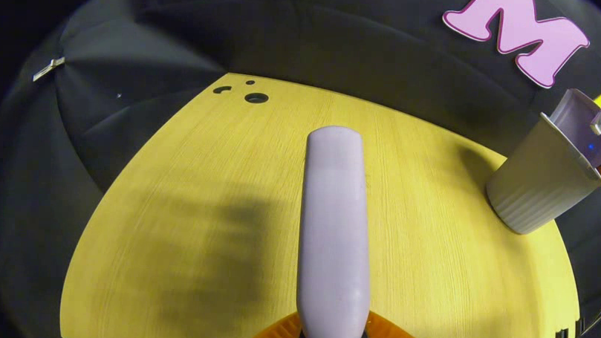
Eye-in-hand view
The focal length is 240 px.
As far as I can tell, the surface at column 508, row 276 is 0.26 m from the camera.
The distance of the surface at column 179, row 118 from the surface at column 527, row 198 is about 0.72 m.
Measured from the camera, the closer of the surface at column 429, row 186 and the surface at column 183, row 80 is the surface at column 429, row 186.
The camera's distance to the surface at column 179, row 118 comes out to 0.44 m.
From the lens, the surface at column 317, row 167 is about 0.13 m away.
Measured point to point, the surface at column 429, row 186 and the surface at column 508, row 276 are 0.26 m apart.
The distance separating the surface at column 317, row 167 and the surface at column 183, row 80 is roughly 0.63 m.
